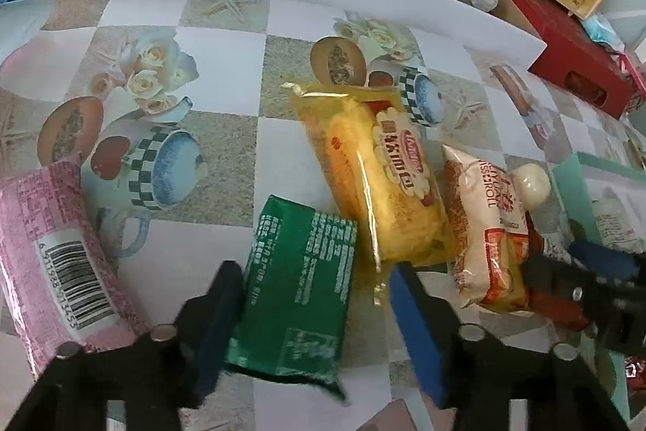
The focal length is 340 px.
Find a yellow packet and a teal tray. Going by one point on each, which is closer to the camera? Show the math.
Yellow packet: pixel (381, 179), depth ≈ 13.3 cm
Teal tray: pixel (562, 179), depth ≈ 23.0 cm
Comparison: 13.3 < 23.0
Answer: yellow packet
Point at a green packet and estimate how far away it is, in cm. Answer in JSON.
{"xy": [299, 289], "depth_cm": 12.0}
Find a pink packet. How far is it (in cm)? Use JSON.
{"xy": [53, 256], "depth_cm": 9.1}
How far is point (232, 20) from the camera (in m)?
0.21
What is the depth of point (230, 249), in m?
0.15
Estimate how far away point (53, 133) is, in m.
0.14
